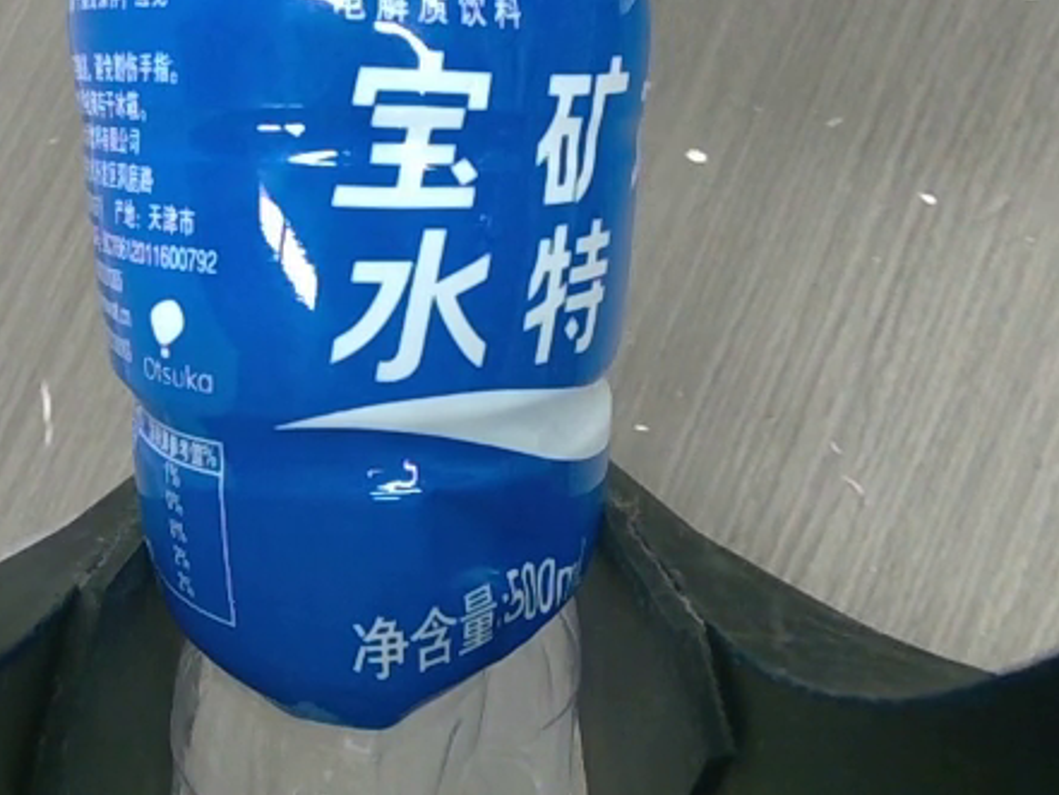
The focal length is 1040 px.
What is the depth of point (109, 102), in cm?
8.8
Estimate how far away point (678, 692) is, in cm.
8.6
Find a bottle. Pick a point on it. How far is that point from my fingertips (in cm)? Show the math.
Where the fingertips would meet: pixel (378, 471), depth: about 14.9 cm
Bottle: pixel (361, 3), depth: about 7.9 cm
Ahead = object depth - fingertip depth = 7.9 - 14.9 = -7.0 cm
Right of the fingertips: about 0.0 cm
Down from the fingertips: about -4.4 cm
Total distance = sqrt(ahead^2 + right^2 + down^2) = sqrt((-7.0)^2 + 0.0^2 + (-4.4)^2) = 8.3 cm
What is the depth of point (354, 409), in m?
0.086
